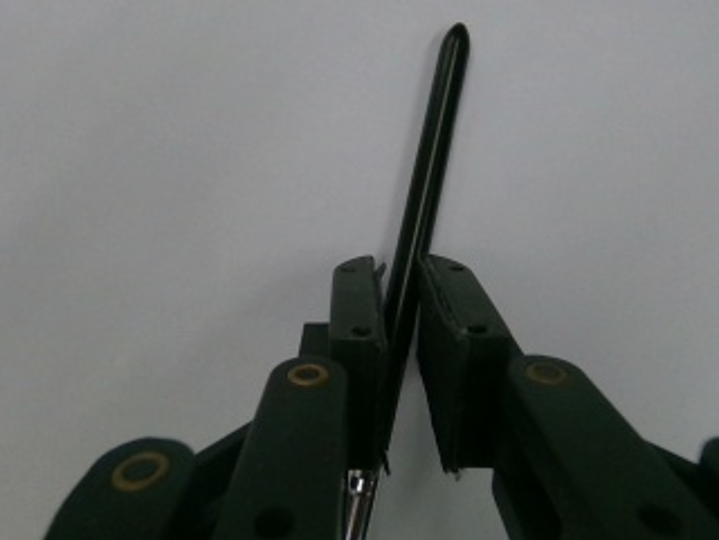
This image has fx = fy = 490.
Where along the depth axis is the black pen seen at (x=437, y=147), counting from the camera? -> Its depth is about 11.7 centimeters.
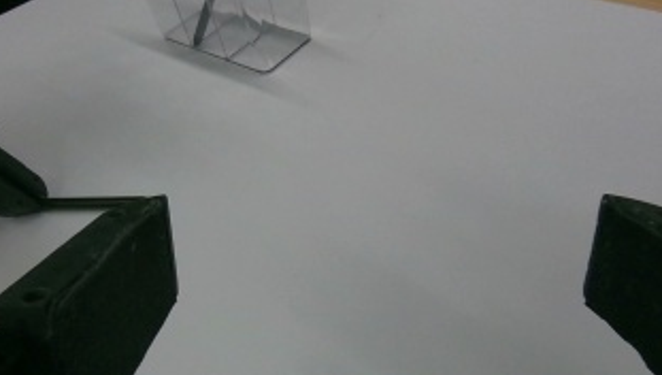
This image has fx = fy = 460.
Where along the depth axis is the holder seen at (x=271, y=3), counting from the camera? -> Its depth is about 32.4 centimeters.
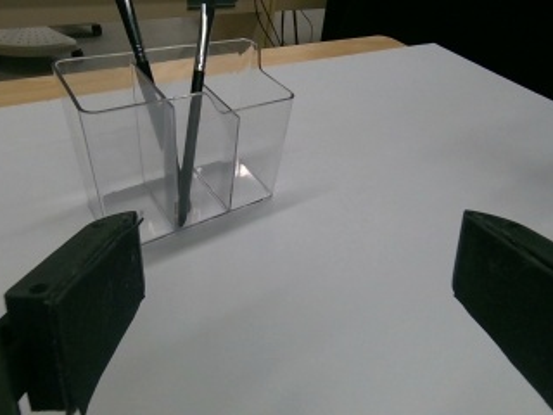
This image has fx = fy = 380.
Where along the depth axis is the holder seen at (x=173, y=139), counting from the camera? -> Its depth is about 20.0 centimeters.
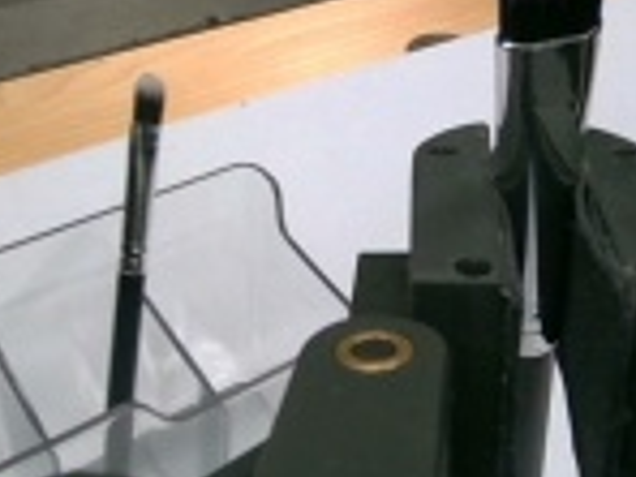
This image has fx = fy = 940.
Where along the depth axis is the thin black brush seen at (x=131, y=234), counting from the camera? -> Its depth is about 25.5 centimeters.
